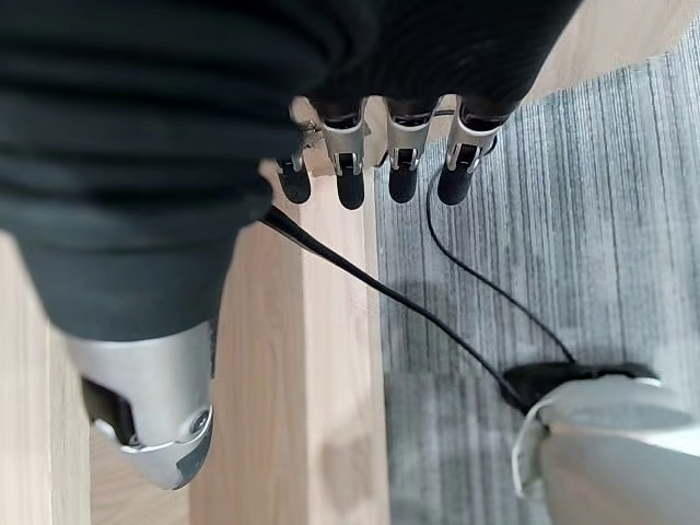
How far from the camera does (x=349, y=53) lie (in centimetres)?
6.6

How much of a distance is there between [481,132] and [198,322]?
133 millimetres

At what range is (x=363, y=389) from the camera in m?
0.526

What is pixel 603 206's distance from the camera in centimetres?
48.9

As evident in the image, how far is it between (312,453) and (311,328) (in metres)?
0.194

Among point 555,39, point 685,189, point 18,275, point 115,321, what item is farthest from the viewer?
point 685,189

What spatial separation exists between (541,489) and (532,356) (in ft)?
0.861

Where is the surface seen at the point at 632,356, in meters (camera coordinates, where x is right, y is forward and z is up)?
(0.406, 0.463, -0.104)

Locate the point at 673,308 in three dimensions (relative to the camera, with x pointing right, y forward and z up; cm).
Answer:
(45.0, 45.0, -4.0)

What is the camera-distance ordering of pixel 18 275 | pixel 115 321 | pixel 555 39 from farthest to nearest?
pixel 18 275
pixel 555 39
pixel 115 321

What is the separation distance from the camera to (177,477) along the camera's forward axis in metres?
0.079

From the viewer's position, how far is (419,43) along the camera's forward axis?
7.1 centimetres

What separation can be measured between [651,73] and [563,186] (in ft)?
0.624

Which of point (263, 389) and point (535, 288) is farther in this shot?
point (263, 389)

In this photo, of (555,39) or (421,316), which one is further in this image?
(421,316)

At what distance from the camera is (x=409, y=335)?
0.576 metres

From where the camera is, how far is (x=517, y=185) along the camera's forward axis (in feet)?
1.745

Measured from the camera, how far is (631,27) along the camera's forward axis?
0.366 m

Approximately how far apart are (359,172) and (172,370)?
5.68 inches

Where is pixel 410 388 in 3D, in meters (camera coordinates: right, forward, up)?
(0.131, 0.568, -0.181)

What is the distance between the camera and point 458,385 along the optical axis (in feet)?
1.777

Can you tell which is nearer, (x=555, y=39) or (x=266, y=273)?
(x=555, y=39)

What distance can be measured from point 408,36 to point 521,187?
1.785 ft
